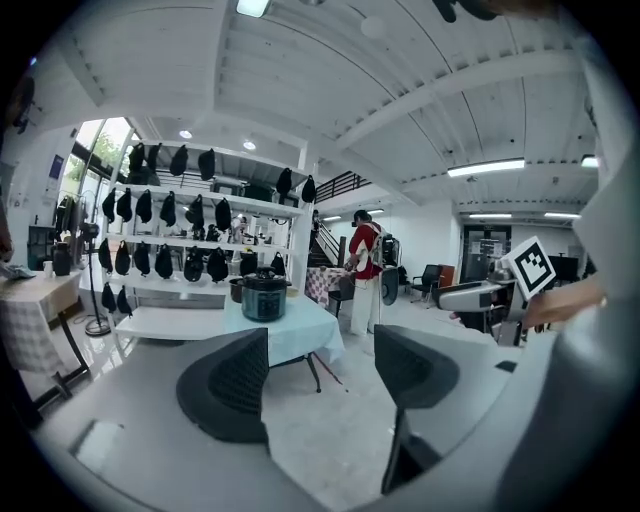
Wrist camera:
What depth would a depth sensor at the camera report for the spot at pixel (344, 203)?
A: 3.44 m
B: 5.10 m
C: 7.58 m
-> B
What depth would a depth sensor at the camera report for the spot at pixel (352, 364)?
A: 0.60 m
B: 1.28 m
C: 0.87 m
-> B
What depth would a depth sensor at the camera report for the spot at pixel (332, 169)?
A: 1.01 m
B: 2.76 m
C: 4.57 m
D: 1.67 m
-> C
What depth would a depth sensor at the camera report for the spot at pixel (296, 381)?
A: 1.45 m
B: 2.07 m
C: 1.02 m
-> C
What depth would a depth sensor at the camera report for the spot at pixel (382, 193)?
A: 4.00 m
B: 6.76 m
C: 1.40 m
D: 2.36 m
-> A
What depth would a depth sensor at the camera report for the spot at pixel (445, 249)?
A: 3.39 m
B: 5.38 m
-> A
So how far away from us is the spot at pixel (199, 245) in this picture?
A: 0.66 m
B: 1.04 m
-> B
